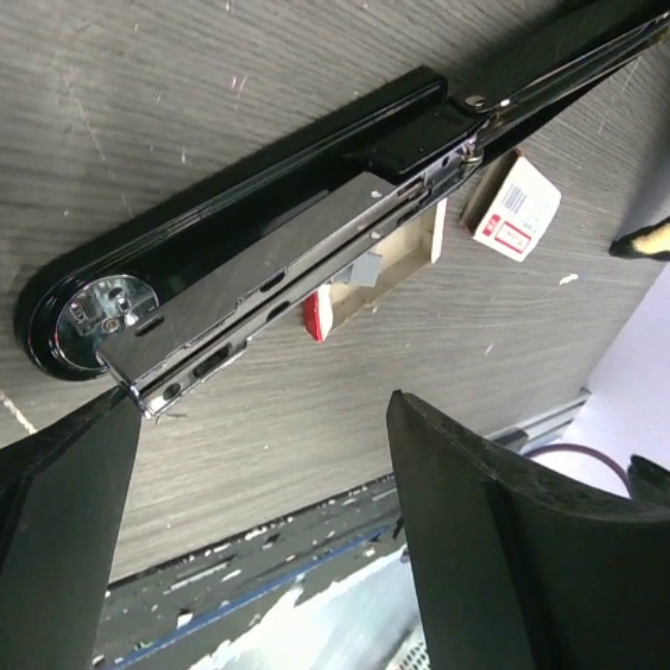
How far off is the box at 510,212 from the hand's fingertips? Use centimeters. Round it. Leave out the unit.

17

